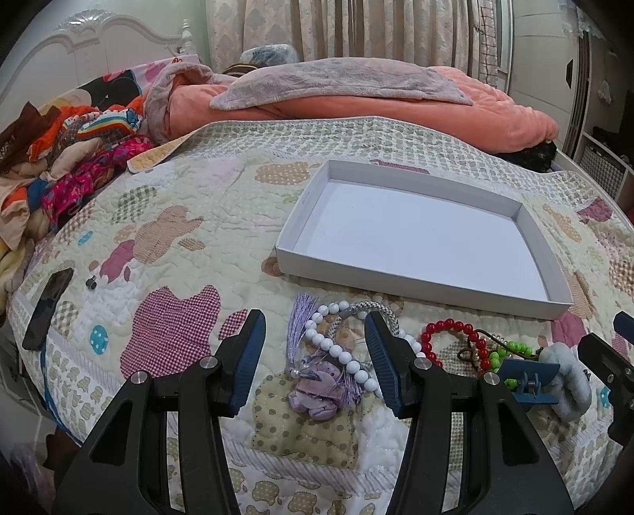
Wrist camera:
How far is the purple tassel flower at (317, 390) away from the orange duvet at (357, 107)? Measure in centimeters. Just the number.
61.3
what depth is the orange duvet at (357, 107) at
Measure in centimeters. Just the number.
52.5
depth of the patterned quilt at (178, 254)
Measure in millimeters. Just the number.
268
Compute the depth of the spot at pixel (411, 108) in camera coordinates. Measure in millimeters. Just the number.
500
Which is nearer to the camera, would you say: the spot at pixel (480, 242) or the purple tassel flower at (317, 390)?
purple tassel flower at (317, 390)
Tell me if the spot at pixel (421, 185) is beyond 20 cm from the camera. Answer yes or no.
Yes
